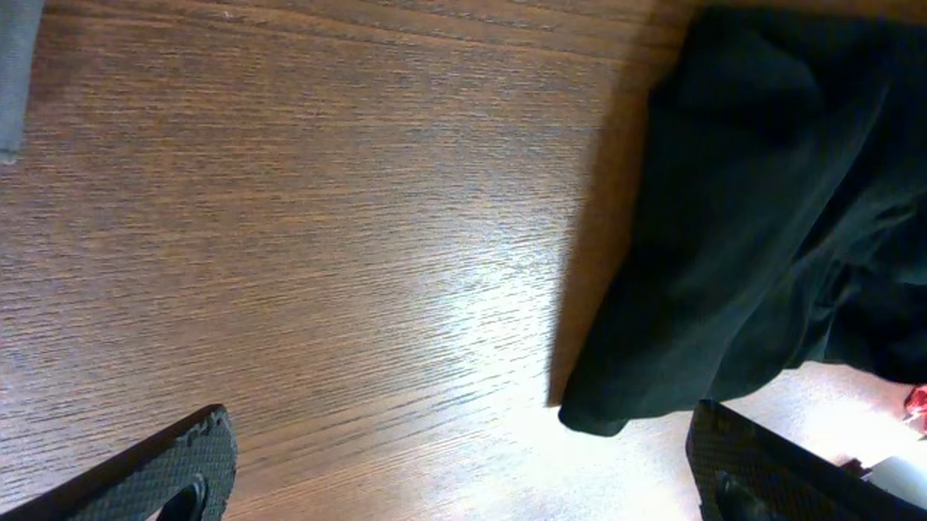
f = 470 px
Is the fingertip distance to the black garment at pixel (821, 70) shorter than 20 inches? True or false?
true
